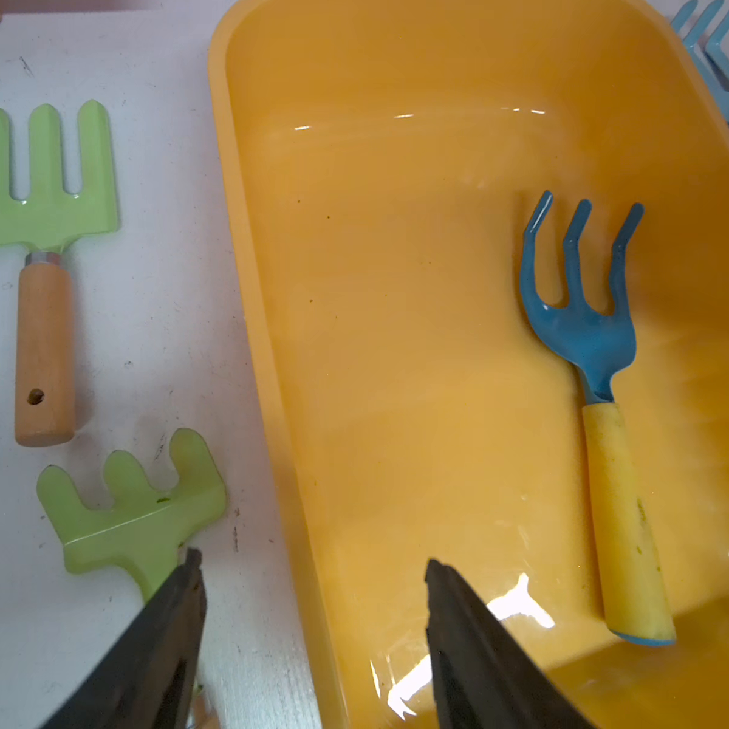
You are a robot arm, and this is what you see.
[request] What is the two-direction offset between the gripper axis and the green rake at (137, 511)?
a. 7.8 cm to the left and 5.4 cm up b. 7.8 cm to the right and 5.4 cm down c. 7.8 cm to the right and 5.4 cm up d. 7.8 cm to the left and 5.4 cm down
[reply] d
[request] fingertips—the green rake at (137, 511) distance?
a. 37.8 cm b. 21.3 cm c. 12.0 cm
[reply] c
